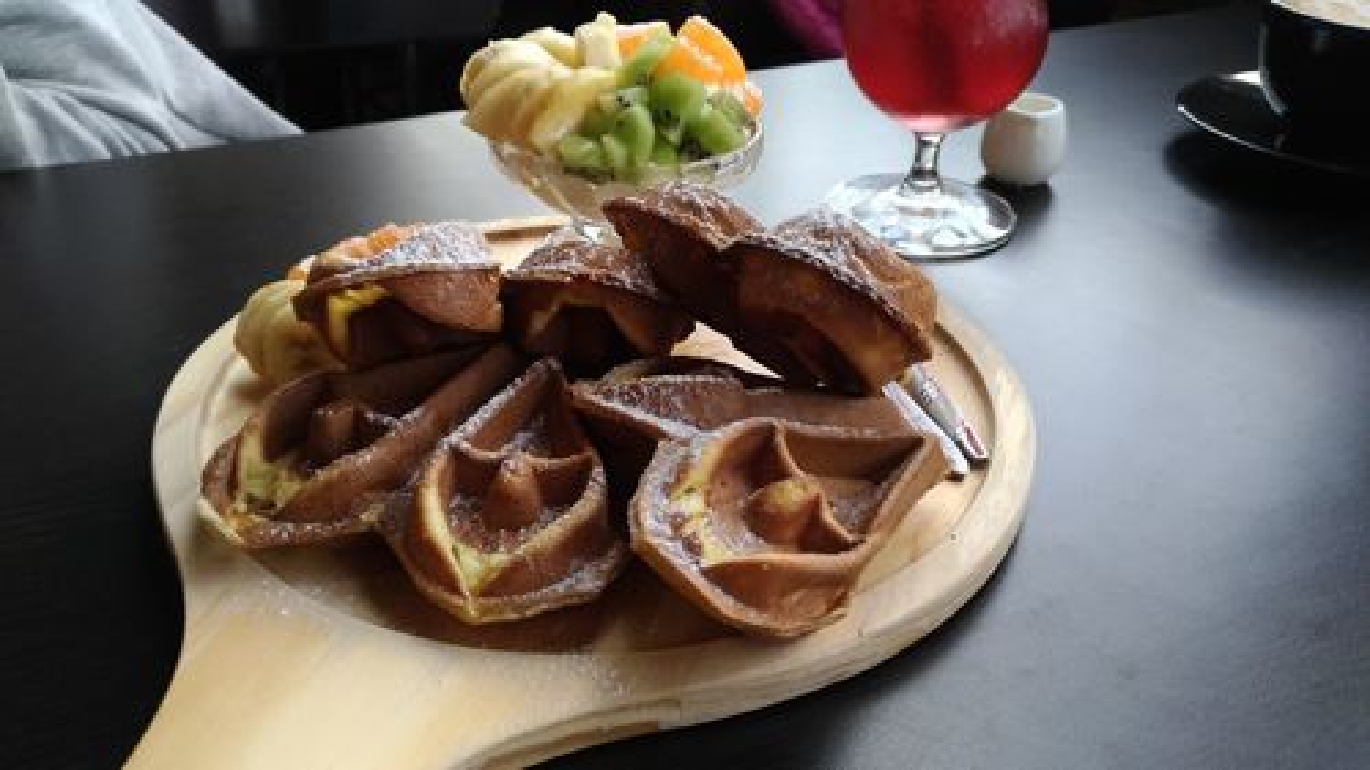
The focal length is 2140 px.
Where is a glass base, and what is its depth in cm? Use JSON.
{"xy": [927, 217], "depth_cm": 90.9}
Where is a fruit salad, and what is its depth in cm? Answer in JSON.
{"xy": [615, 97], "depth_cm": 80.9}
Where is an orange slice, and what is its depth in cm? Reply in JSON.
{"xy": [705, 56], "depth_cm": 83.6}
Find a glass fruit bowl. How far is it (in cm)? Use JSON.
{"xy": [604, 190], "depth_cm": 81.2}
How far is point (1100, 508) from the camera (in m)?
0.71
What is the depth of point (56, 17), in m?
1.09
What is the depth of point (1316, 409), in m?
0.78
